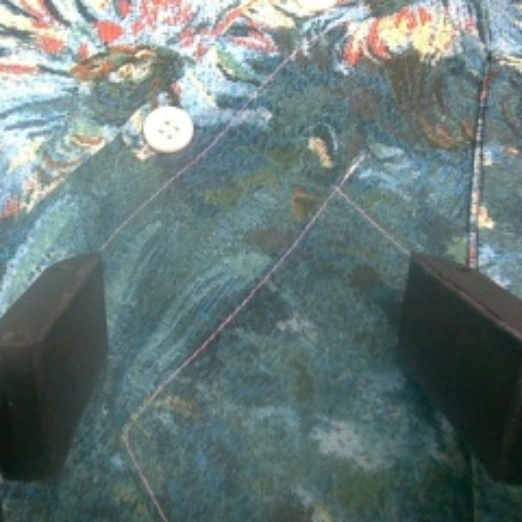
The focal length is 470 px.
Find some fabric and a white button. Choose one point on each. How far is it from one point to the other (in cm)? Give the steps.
Fabric: at (449, 129), depth ≈ 12.1 cm
White button: at (166, 125), depth ≈ 12.2 cm
Difference across the image ≈ 7.3 cm
Depth difference = 12.2 − 12.1 = 0.1 cm
Straight-line distance = √(difference across the image² + depth difference²) = √(7.3² + 0.1²) = 7.3 cm
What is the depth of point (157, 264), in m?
0.108
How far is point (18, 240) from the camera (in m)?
0.113
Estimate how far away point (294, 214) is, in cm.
11.3
